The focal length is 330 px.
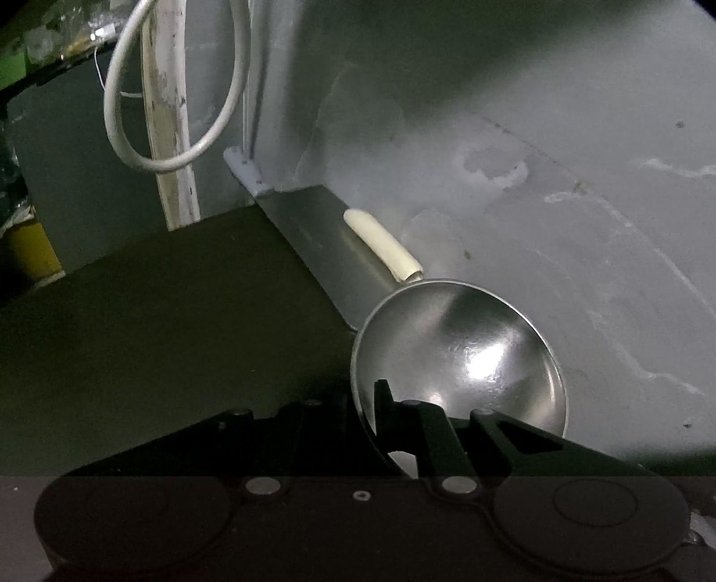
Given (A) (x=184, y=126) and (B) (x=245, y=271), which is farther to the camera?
(A) (x=184, y=126)

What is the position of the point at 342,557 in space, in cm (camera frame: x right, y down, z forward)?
(-0.3, 3.8, 4.1)

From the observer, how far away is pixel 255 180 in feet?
1.018

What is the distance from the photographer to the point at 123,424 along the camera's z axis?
15.7 centimetres

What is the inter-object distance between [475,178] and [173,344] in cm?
22.8

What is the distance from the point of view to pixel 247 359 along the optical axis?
0.205 m

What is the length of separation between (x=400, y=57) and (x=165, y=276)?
9.72 inches

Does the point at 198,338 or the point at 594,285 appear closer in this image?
the point at 594,285

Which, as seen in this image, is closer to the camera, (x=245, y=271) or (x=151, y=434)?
(x=151, y=434)

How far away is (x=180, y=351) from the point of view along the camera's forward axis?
19.7cm

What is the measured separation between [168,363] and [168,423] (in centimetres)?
4.2

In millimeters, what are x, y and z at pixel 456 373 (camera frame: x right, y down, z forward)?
(57, 39, 196)

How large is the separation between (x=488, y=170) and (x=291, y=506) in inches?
8.04

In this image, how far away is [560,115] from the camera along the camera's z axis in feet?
0.438

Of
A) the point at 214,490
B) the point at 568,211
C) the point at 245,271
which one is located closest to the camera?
the point at 214,490

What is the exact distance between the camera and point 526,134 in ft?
0.508

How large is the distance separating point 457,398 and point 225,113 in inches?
16.60

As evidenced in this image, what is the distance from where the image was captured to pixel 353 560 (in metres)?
0.040

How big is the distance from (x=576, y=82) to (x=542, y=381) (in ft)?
0.570

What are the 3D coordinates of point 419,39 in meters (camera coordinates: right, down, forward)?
(0.039, -0.188, 0.174)

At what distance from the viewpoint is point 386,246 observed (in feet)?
0.885

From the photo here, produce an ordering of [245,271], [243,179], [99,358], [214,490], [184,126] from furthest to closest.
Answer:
[184,126]
[243,179]
[245,271]
[99,358]
[214,490]

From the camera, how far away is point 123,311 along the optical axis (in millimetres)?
205
